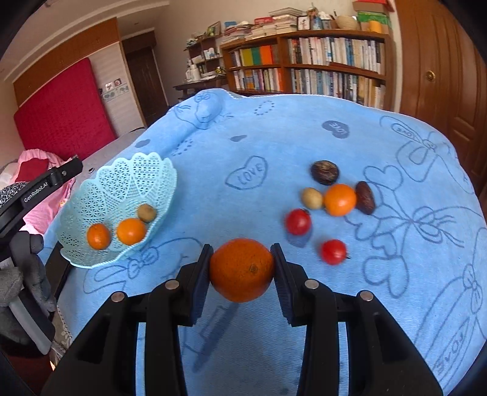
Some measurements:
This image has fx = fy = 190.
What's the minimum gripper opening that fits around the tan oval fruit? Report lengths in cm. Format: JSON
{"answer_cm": 2.7}
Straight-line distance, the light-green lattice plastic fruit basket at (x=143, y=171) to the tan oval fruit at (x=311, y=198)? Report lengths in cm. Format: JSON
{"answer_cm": 27.5}
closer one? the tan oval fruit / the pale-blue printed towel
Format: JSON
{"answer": "tan oval fruit"}
